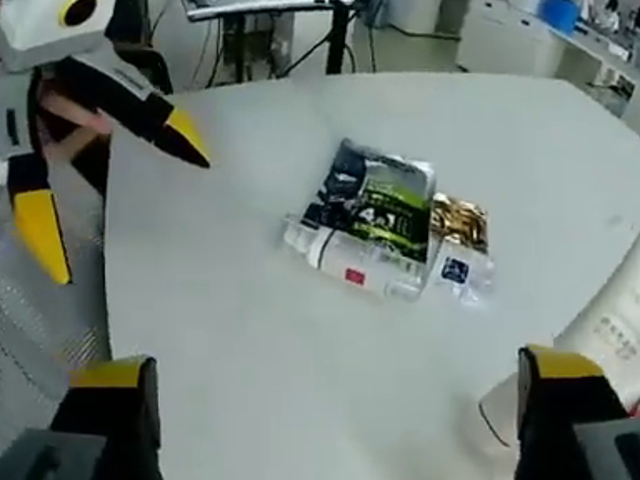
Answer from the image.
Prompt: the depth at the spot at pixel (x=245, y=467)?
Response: 18.0 cm.

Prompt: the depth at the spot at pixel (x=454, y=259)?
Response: 30.3 cm.

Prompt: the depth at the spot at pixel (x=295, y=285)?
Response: 27.3 cm.

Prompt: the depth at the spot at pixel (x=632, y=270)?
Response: 9.0 cm.

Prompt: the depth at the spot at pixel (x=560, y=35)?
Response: 165.9 cm.

